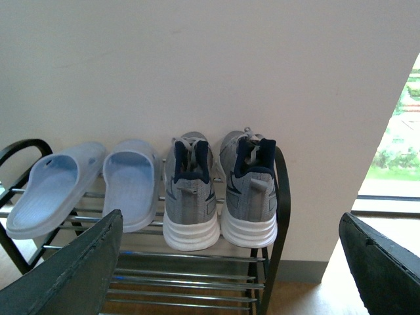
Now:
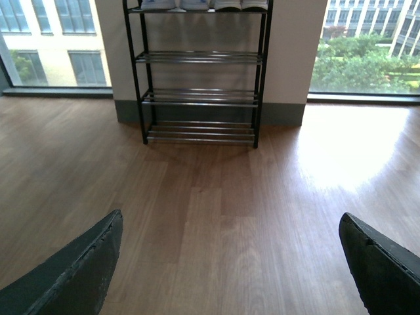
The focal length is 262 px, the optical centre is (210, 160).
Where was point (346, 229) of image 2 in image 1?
on the gripper
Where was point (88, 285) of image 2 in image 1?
on the gripper
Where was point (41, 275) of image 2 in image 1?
on the gripper
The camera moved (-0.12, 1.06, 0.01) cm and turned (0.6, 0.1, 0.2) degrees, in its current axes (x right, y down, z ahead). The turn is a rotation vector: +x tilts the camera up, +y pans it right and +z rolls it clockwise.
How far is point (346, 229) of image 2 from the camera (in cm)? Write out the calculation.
In image 1: it moves with the camera, so can't triangulate
Depth ≈ 9.4 cm
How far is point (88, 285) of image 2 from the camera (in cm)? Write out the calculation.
In image 1: it moves with the camera, so can't triangulate
Depth ≈ 7.6 cm
